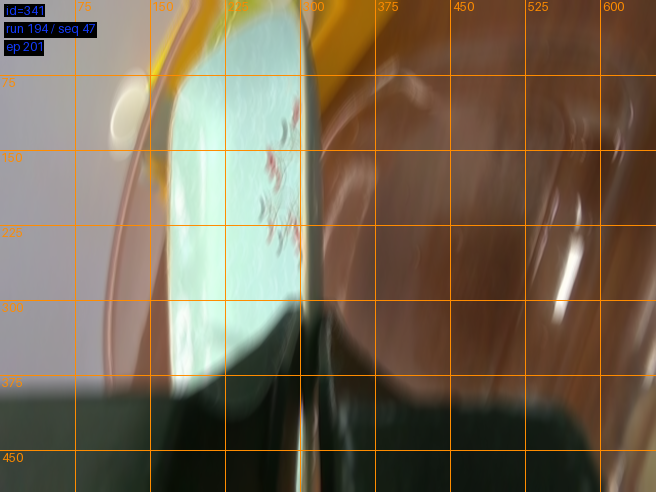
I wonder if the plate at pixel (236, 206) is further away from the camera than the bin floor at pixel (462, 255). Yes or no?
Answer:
No
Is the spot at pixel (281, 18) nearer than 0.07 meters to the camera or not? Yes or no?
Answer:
No
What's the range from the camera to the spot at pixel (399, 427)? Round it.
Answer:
Approx. 0.03 meters
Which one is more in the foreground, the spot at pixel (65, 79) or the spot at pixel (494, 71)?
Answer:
The spot at pixel (494, 71)
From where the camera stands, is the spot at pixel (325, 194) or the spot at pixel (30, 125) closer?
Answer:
The spot at pixel (325, 194)
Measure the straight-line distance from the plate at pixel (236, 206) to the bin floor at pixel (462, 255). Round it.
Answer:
Approx. 0.18 meters
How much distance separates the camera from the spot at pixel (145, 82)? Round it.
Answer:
Approx. 0.43 meters
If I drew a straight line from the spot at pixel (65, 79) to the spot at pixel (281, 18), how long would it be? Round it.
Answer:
Approx. 0.46 meters
